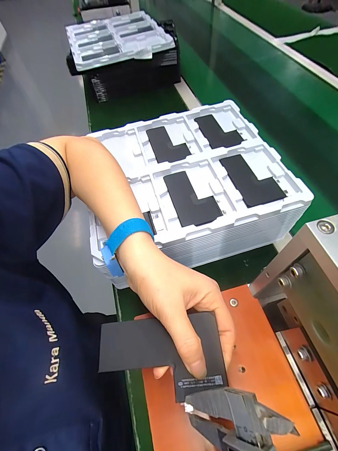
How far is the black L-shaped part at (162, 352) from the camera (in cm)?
18.1
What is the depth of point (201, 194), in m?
0.34
